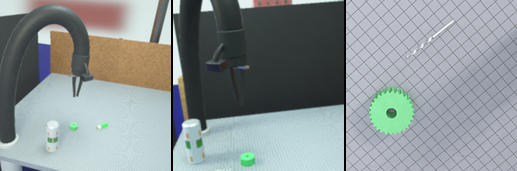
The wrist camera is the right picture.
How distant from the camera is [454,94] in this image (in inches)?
12.38

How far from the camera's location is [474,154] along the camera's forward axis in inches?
12.92

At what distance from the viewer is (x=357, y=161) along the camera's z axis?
314 millimetres

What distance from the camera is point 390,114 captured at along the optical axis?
0.987 feet

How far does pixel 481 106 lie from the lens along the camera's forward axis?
1.051ft

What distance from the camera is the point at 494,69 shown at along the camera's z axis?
315mm

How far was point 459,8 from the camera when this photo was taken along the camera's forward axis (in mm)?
300

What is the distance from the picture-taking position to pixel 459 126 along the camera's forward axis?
32.1 centimetres

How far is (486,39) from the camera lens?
1.013ft
